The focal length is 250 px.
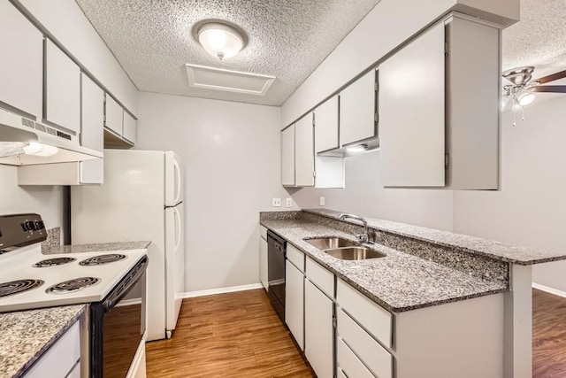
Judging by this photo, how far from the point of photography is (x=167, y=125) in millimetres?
3043

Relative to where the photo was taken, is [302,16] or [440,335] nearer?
[440,335]

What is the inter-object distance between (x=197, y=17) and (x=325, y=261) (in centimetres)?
186

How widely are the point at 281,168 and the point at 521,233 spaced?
3547 mm

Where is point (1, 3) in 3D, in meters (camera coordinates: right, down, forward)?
(-1.16, -0.76, 1.01)

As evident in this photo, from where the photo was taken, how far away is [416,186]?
134cm

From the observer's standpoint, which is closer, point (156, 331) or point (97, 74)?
point (97, 74)

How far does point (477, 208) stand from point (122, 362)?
198 inches

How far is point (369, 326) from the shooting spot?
1167 mm

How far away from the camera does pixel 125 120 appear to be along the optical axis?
8.27 feet

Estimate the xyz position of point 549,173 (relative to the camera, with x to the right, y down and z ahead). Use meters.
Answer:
(3.48, -0.20, 3.21)

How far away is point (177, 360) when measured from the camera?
2.00 m

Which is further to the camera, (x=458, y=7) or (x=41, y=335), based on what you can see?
(x=458, y=7)

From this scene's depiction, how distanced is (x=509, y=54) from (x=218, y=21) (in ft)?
8.62

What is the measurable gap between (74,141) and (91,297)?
38.3 inches

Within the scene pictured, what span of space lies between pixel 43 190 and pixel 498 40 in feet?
10.1

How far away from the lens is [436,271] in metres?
1.40

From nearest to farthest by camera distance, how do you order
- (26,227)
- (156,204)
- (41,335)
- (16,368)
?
(16,368), (41,335), (26,227), (156,204)

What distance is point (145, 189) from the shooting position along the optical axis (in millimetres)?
2215

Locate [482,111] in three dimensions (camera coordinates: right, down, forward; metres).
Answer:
(1.00, -0.39, 1.23)

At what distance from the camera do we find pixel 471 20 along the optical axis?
1.18 metres

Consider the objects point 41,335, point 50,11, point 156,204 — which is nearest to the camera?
point 41,335

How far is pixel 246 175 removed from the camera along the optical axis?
3.34 metres
